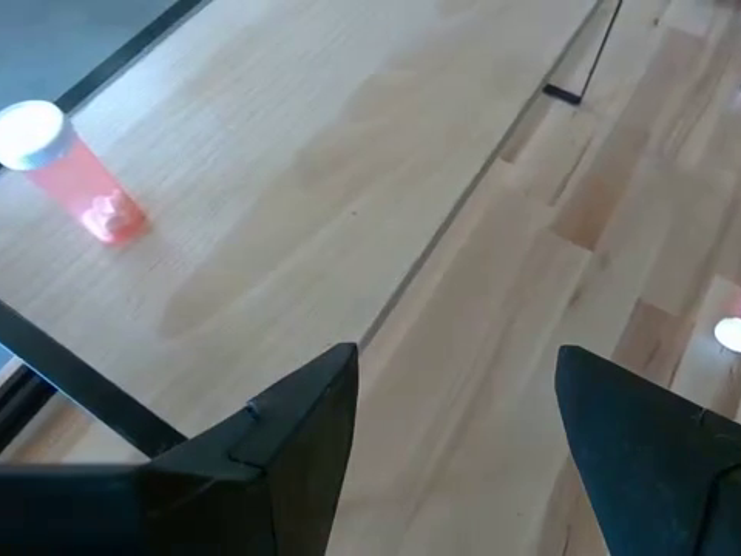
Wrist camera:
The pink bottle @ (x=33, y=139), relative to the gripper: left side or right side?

left

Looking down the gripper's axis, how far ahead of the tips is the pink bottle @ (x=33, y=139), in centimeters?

~8.0 cm

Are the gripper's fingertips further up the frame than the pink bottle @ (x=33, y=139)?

no

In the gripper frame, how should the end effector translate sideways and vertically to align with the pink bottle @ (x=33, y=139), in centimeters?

left 14.4 cm, then up 4.3 cm

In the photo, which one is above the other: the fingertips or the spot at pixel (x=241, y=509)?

the fingertips

